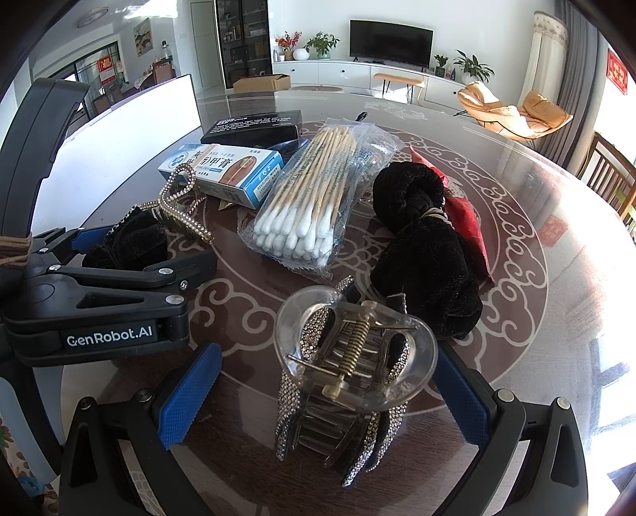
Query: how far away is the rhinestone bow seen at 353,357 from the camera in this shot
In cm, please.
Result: about 7.6 centimetres
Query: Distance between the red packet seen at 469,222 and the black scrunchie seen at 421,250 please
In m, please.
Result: about 0.052 metres
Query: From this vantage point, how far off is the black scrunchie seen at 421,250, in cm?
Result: about 10.7 centimetres
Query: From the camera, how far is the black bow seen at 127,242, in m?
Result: about 0.119 metres
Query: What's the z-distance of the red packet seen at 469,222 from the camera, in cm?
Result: about 12.8 centimetres
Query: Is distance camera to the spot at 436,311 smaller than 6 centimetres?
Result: no
